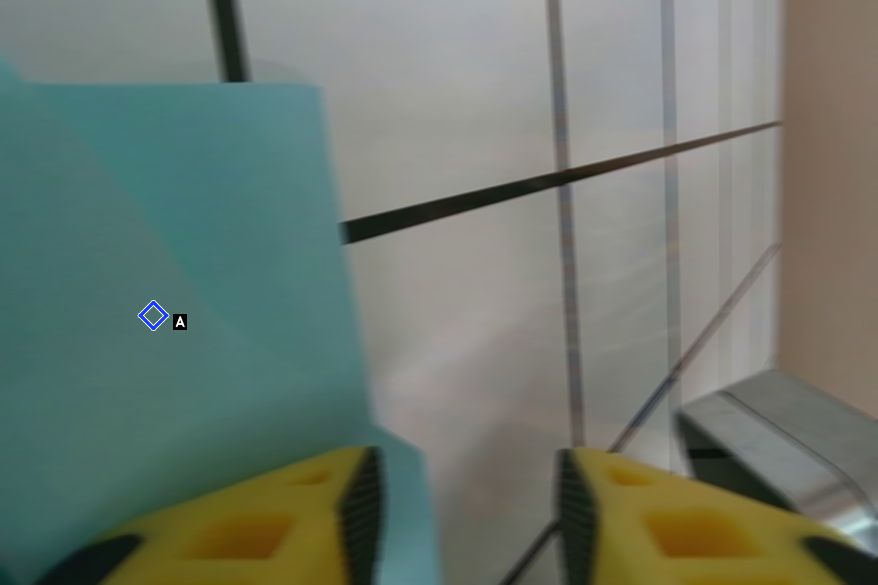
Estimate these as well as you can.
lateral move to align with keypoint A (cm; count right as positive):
-4.1
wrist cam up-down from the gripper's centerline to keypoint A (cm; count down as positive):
-3.3
